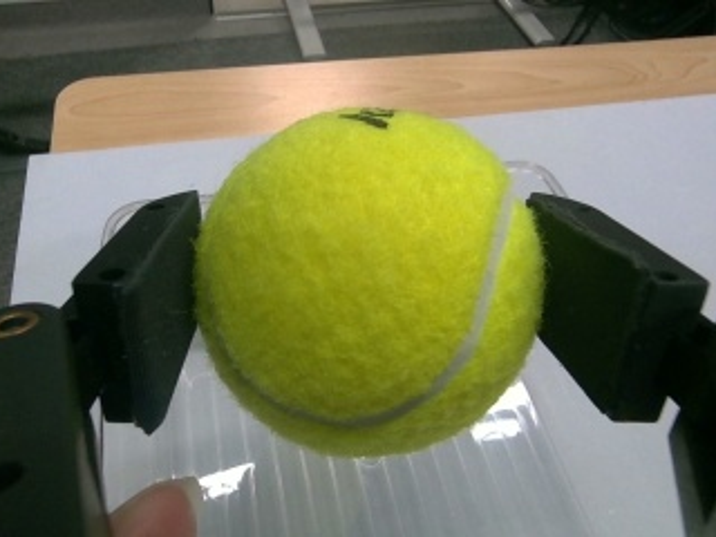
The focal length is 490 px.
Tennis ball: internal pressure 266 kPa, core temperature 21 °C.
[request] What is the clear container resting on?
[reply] It is resting on a white sheet on a light wooden table.
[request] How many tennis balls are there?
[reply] There is one tennis ball.
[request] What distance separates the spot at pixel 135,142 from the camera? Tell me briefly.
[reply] Maybe 0.304 m.
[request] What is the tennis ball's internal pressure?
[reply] 266 kPa
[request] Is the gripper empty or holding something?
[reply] Holding something
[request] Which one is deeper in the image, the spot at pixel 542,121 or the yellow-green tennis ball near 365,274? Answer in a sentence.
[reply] That's the spot at pixel 542,121.
